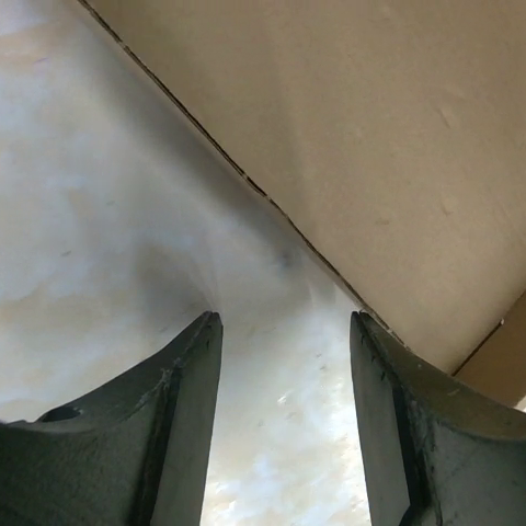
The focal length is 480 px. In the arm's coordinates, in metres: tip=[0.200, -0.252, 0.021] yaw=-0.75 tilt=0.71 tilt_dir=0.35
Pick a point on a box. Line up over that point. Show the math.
Box: at (439, 126)
Going straight down, the gripper lands at: (272, 312)
Error right in the picture ~ 0.060 m
Error up in the picture ~ 0.060 m
Picture right, in the arm's axes = (cos(yaw), sin(yaw)) = (cos(-0.75), sin(-0.75)) = (0.732, -0.682)
Picture up, in the arm's axes = (-sin(yaw), cos(yaw)) = (0.682, 0.732)
Move = error right * picture right + error up * picture up = 0.060 * (0.732, -0.682) + 0.060 * (0.682, 0.732) = (0.085, 0.003) m
Target = tip + move = (0.200, -0.252) + (0.085, 0.003) = (0.285, -0.249) m
Distance to move = sqrt(0.085**2 + 0.003**2) = 0.085 m
Lined up before moving (within 0.02 m)? 0.085 >= 0.02, so no
